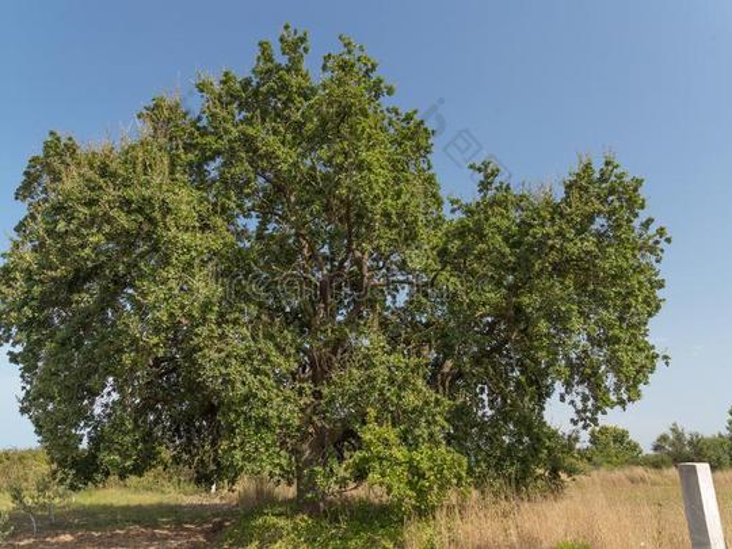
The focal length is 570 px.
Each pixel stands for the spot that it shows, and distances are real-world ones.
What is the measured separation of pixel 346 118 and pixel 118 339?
749cm

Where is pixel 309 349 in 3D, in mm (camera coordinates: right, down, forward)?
(-1456, 1924, 14689)

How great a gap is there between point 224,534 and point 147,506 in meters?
10.2

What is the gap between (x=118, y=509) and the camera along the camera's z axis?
73.6ft

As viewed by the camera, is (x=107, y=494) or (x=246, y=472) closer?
(x=246, y=472)

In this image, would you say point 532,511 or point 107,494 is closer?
point 532,511

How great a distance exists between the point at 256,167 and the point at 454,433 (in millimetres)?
8442

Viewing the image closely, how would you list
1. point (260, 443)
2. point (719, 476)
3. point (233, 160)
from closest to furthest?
point (260, 443)
point (233, 160)
point (719, 476)

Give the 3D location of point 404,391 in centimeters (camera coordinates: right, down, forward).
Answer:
(87, 265, 1299)

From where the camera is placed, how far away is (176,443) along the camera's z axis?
56.4ft

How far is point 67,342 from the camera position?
13.0 metres

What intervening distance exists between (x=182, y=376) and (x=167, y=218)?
4302 millimetres

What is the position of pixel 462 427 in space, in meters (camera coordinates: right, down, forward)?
(2.40, 3.80, 14.22)

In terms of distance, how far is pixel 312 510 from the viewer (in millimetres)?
14792

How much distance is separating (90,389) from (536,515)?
396 inches

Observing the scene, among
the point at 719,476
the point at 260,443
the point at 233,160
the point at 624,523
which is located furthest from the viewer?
the point at 719,476

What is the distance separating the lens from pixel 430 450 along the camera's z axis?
39.6ft

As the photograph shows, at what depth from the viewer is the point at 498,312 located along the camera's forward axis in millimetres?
14517

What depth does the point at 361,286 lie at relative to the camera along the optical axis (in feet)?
53.7

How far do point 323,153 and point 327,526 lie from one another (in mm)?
8818

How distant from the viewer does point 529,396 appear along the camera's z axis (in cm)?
1515

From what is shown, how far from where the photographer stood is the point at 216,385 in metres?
12.2

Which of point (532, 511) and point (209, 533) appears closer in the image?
point (532, 511)
